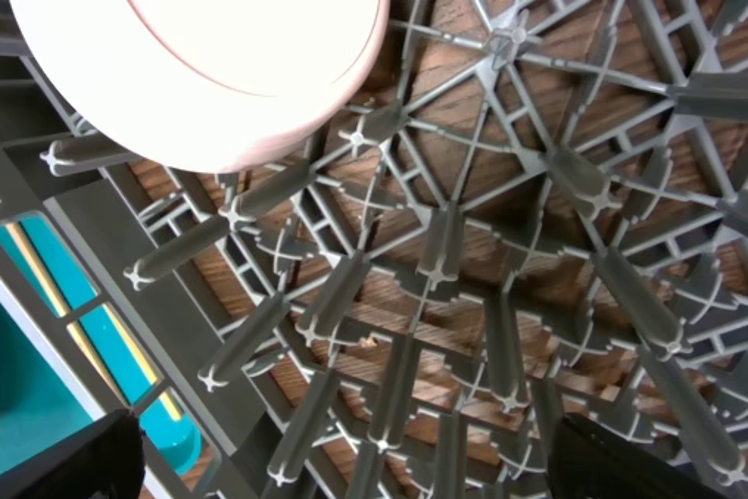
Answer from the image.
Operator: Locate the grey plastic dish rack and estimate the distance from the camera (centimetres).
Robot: (496, 311), 22 centimeters
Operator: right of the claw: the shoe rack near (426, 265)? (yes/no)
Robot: This photo doesn't show any shoe rack.
